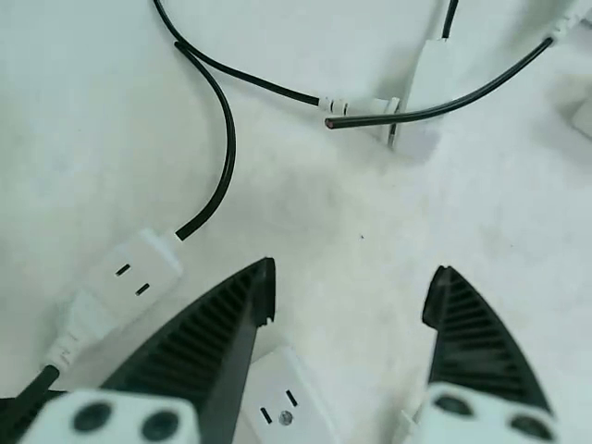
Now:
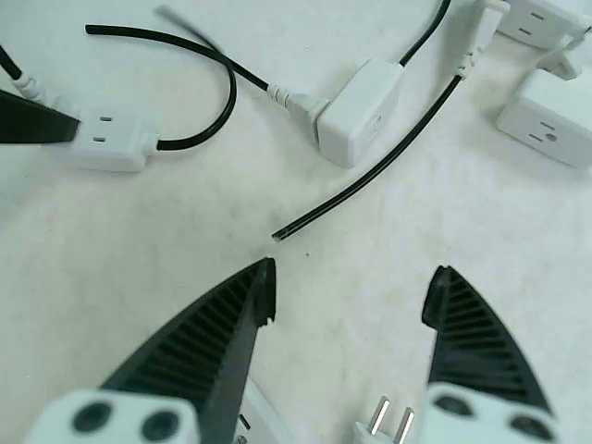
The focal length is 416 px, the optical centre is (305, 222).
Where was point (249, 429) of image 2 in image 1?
[295, 406]
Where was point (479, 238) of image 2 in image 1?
[543, 238]
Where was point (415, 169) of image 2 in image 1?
[481, 162]
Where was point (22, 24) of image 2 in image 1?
out of view
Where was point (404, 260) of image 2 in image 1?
[462, 254]
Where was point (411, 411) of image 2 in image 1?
hidden
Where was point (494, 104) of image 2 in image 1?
[570, 101]
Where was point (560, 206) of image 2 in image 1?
out of view
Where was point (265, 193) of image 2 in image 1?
[322, 173]
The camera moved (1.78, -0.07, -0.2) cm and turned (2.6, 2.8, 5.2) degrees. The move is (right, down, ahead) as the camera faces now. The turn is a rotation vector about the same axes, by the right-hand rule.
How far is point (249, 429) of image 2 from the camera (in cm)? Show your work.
In image 1: (295, 406)
Lens distortion: small
Corrected for the turn = (295, 406) rotated by (-2.6, -2.8, -5.2) degrees = (292, 430)
Parallax in x = 292 − 249 = 43 px
Pixels from centre = 292 − 305 = -13 px
Depth = (focal length × move right − pixels from centre × move ahead) ÷ parallax = (416 × 1.78 − (-13) × (-0.2)) ÷ 43 = (740.48 − 2.6) ÷ 43 = 737.88 ÷ 43 = 17.2 cm
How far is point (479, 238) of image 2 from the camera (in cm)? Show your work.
In image 1: (543, 238)
Lens distortion: small
Corrected for the turn = (543, 238) rotated by (-2.6, -2.8, -5.2) degrees = (518, 236)
Parallax in x = 518 − 479 = 39 px
Pixels from centre = 518 − 305 = 213 px
Depth = (focal length × move right − pixels from centre × move ahead) ÷ parallax = (416 × 1.78 − 213 × (-0.2)) ÷ 39 = (740.48 − (-42.6)) ÷ 39 = 783.08 ÷ 39 = 20.1 cm
